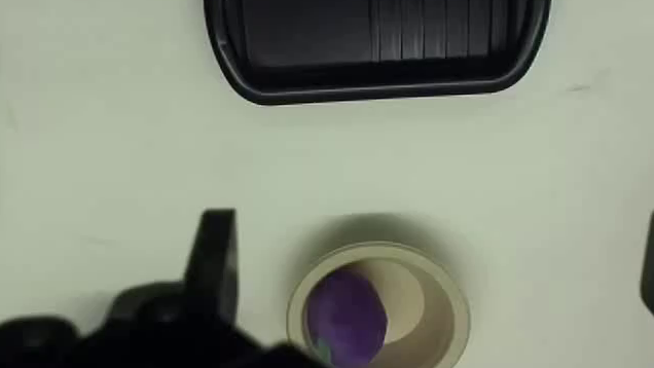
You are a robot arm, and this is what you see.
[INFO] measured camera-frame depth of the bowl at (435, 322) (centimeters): 67.8
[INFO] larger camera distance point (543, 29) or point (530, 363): point (530, 363)
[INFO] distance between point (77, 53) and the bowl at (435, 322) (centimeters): 38.4
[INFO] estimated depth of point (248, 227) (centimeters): 67.0
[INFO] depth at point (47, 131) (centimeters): 63.7
